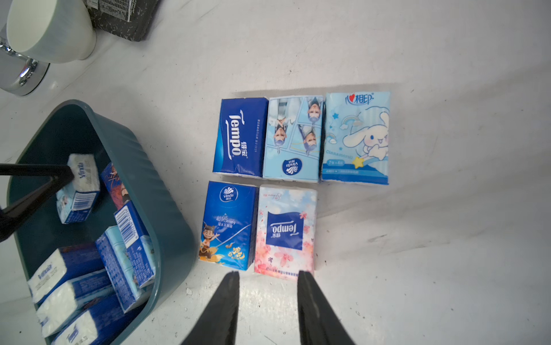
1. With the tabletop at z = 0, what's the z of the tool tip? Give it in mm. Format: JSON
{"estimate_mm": 101}
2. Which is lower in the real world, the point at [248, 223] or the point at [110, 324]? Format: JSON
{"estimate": "point at [248, 223]"}
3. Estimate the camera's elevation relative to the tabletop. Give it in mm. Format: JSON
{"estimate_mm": 197}
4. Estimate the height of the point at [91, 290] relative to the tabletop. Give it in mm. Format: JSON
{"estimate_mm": 63}
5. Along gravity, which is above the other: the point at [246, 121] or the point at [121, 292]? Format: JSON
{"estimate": "point at [121, 292]"}
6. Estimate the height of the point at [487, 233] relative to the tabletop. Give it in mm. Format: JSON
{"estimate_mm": 0}
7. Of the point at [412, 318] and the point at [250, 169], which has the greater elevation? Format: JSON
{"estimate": "point at [250, 169]"}
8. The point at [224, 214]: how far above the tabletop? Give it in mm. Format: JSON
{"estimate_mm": 28}
